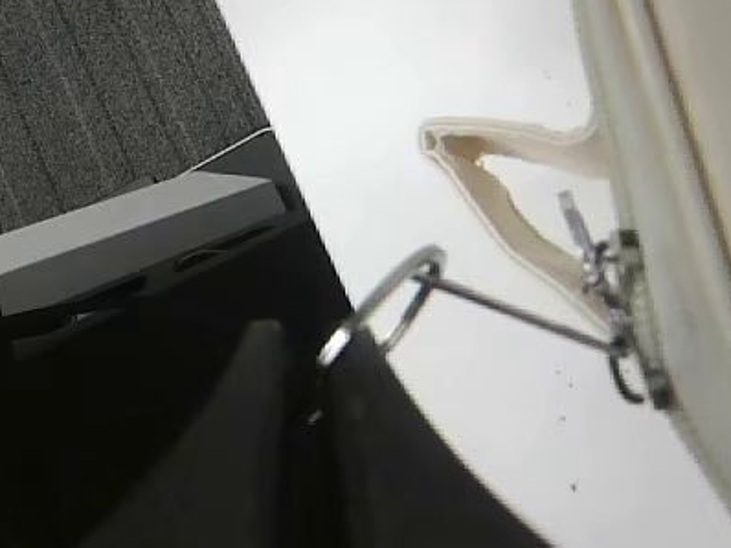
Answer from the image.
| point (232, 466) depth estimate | 0.084 m |
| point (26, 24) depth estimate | 1.271 m |
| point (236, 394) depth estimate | 0.097 m |
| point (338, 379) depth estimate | 0.101 m |
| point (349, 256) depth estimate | 0.271 m |
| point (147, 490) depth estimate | 0.081 m |
